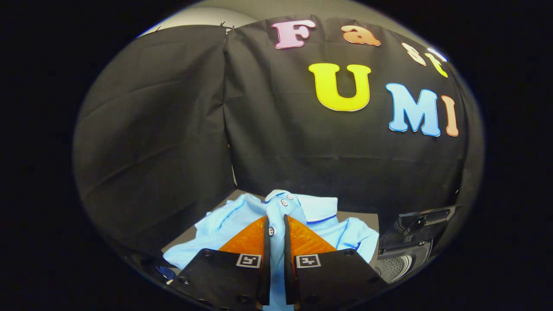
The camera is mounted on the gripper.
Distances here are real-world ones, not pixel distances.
Going straight from the spot at <170, 202> to the spot at <310, 114> covers 886 millimetres.
The vector from the spot at <258, 80> to the spot at <221, 127> has a length of 361 millimetres.
The distance of the spot at <322, 140> from the spot at <316, 142> is about 36 millimetres.
The spot at <322, 140> appears at a camera distance of 688 millimetres.
